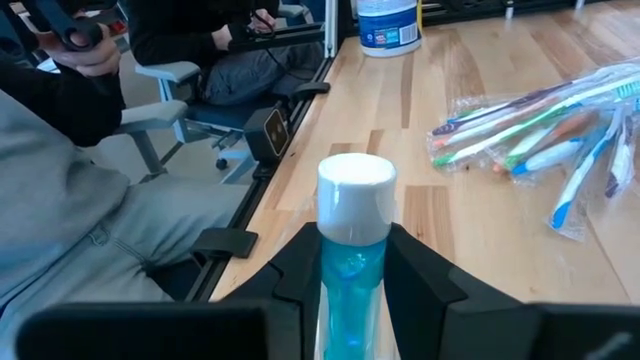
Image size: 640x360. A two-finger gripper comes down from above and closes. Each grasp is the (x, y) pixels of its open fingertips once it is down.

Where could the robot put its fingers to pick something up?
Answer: [[212, 266], [236, 223]]

